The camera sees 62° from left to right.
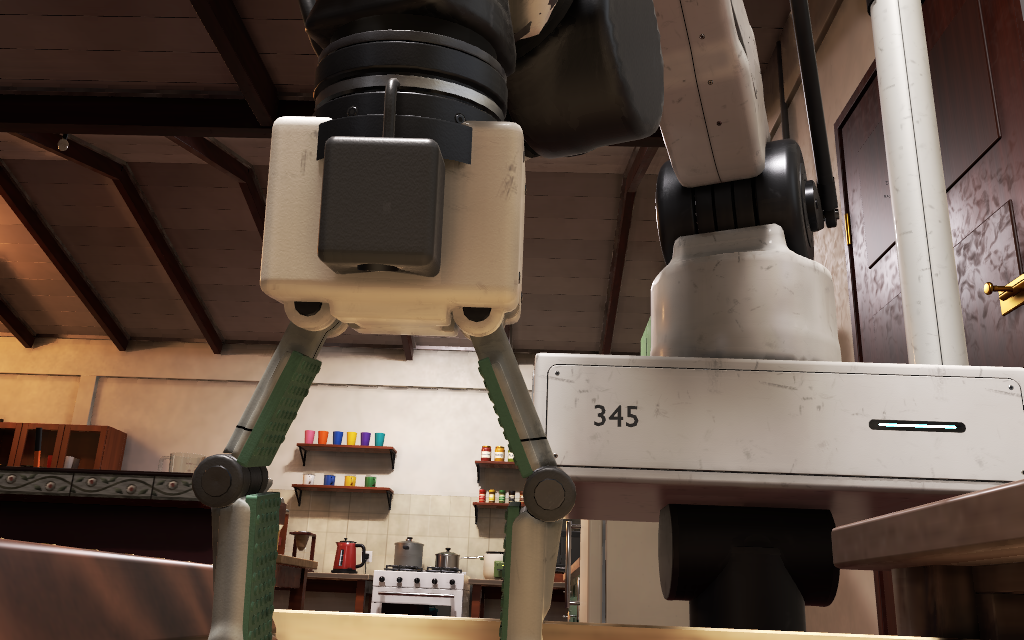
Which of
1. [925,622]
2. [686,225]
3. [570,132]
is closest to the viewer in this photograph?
[570,132]

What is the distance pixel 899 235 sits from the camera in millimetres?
871

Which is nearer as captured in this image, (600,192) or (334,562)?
(600,192)

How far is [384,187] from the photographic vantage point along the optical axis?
0.233 meters

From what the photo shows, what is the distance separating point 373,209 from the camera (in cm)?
23.2

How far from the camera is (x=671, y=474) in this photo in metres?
0.638

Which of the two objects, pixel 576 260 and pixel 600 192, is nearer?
pixel 600 192

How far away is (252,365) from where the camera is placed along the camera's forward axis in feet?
22.074

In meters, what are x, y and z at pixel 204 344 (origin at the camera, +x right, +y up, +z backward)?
(-2.436, -0.194, -6.793)

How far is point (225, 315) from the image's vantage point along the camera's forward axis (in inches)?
255.17

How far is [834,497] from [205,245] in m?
5.631

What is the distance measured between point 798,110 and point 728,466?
95.55 inches

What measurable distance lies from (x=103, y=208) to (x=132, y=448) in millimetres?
2046

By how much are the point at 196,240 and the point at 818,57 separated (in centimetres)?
436.0

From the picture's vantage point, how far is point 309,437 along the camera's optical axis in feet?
20.924

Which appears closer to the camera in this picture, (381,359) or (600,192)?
(600,192)

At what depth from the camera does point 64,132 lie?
11.516 feet

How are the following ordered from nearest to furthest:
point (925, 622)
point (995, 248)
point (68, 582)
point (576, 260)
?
point (68, 582)
point (925, 622)
point (995, 248)
point (576, 260)

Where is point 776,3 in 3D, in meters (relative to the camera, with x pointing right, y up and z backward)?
(0.870, 1.041, -2.819)

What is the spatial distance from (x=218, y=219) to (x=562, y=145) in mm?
5532

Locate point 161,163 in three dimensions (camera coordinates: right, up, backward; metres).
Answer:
(-2.089, 0.933, -5.109)

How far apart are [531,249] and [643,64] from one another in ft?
17.338

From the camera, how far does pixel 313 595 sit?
6210mm
